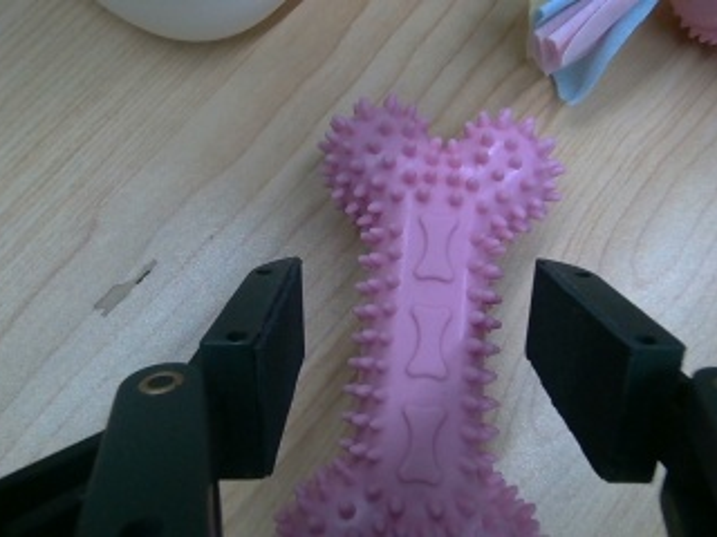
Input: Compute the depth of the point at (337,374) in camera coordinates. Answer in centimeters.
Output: approximately 12.7 cm
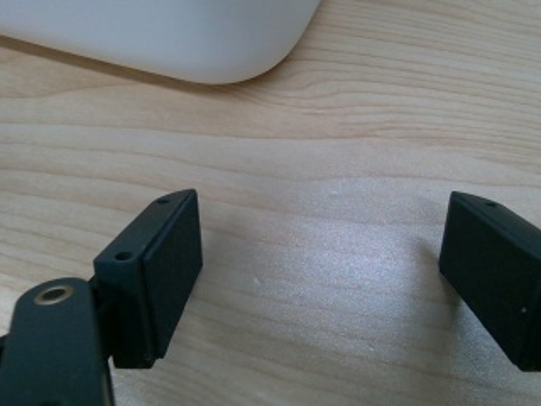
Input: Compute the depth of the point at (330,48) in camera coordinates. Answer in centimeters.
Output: approximately 14.6 cm
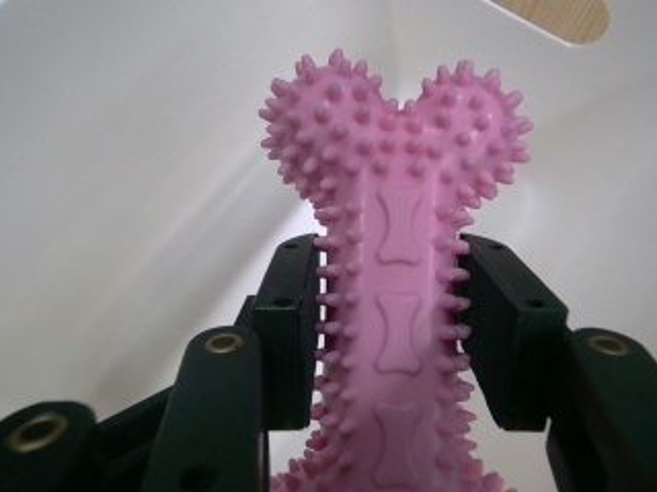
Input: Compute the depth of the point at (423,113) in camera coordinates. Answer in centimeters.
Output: approximately 9.0 cm
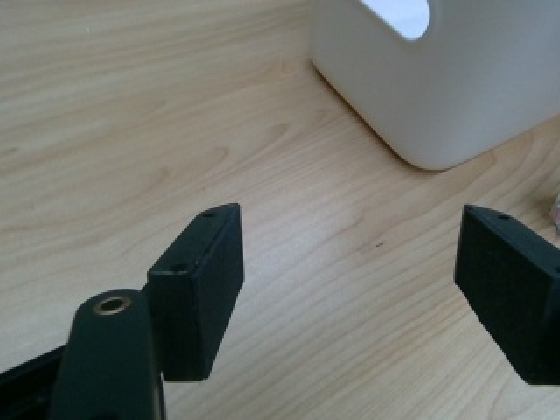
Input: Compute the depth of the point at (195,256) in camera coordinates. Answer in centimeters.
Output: approximately 7.5 cm
